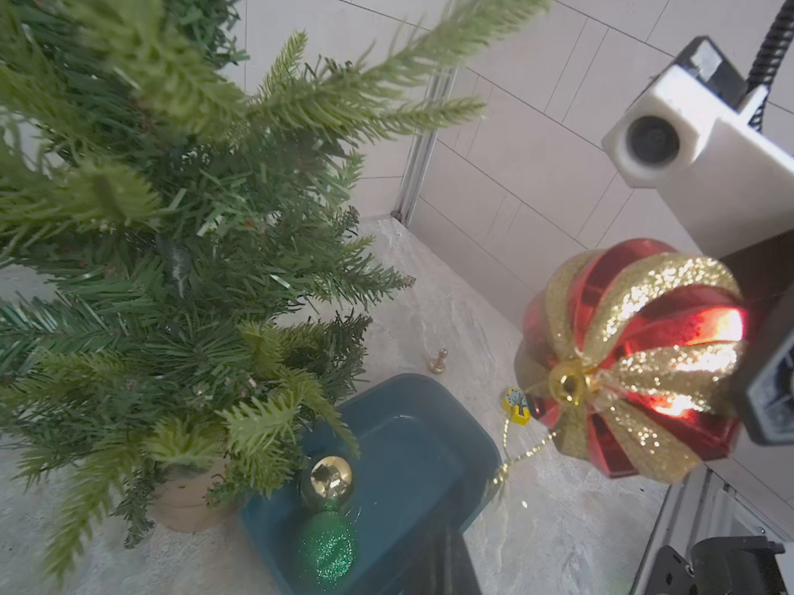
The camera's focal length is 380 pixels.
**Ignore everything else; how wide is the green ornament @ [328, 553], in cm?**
Approximately 4.9 centimetres.

